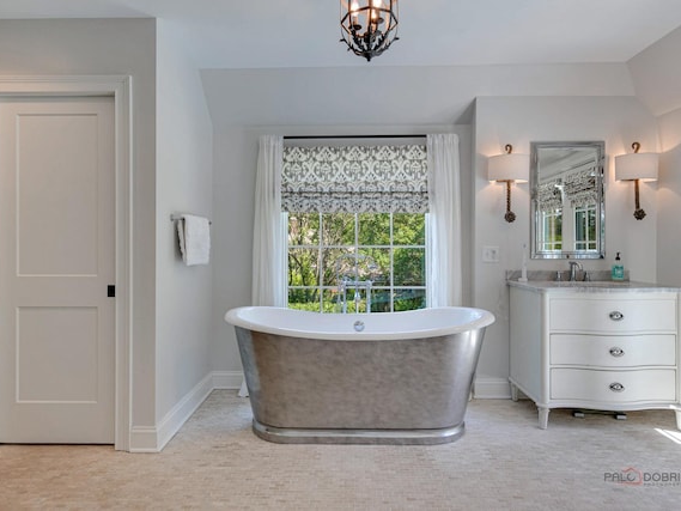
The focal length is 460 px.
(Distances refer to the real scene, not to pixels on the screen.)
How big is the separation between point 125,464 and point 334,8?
2.64 metres

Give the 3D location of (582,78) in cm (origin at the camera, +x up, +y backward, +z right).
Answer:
(125, -327, 171)

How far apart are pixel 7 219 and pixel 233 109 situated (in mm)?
1676

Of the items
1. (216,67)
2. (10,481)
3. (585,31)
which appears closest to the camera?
(10,481)

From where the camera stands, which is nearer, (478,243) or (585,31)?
(585,31)

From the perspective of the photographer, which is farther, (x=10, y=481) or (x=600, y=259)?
(x=600, y=259)

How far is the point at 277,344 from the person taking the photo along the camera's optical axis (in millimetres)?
2559

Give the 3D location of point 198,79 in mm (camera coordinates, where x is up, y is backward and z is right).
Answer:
(1255, -3278, -1016)

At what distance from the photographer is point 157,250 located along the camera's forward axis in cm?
251

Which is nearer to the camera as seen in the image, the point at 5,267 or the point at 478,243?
the point at 5,267

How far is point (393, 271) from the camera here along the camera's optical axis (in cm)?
373

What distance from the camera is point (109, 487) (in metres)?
2.12

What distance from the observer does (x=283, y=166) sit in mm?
3582

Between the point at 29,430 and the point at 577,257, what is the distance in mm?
3692

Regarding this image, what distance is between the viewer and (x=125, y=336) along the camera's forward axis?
98.5 inches

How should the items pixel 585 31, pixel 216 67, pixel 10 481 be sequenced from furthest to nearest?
pixel 216 67, pixel 585 31, pixel 10 481

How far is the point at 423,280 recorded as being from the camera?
3729 millimetres

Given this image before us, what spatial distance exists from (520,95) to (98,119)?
2.80 m

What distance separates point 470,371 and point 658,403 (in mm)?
1164

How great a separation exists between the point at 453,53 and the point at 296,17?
1099mm

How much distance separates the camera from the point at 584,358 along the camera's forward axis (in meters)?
2.77

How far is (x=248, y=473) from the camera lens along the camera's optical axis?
7.41 feet

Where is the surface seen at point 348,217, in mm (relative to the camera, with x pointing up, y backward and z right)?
(312, -3753, 68)
